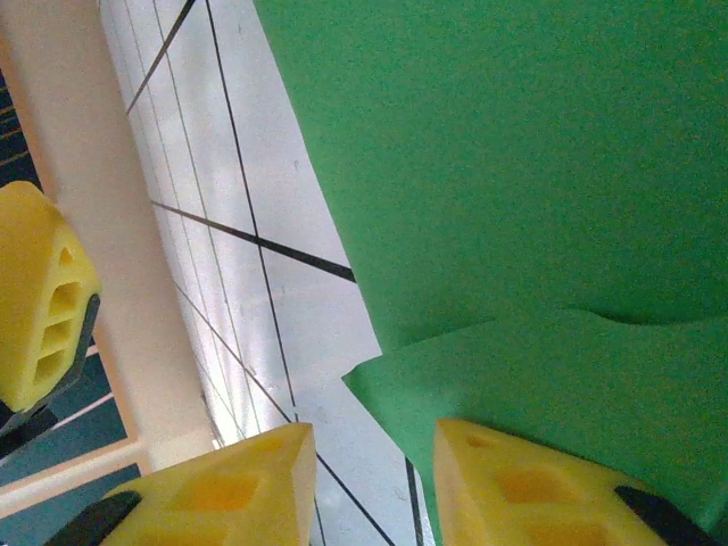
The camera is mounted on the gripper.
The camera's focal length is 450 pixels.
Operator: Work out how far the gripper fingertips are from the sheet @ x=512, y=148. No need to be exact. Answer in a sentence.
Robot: Right now, the sheet @ x=512, y=148 is 6cm from the gripper tips.
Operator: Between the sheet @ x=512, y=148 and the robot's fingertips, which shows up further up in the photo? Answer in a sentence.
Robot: The sheet @ x=512, y=148 is further up in the photo.
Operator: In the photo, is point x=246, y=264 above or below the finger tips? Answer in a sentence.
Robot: In the photo, point x=246, y=264 is above the finger tips.
